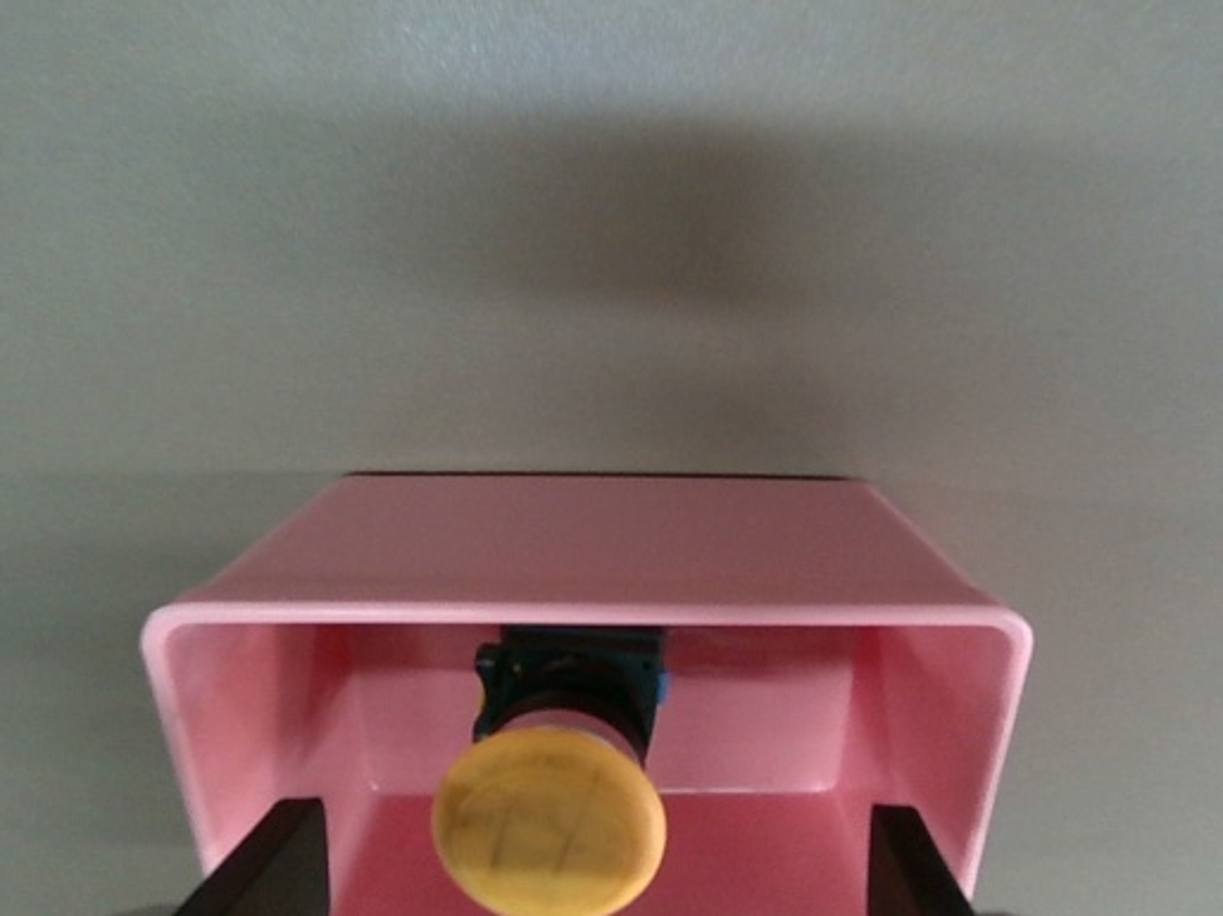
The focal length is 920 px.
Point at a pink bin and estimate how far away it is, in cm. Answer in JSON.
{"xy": [848, 676], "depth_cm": 23.4}
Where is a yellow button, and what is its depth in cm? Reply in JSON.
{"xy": [548, 819], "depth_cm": 14.7}
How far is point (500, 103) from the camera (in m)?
0.180
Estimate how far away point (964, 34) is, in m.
0.179
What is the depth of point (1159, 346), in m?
0.207
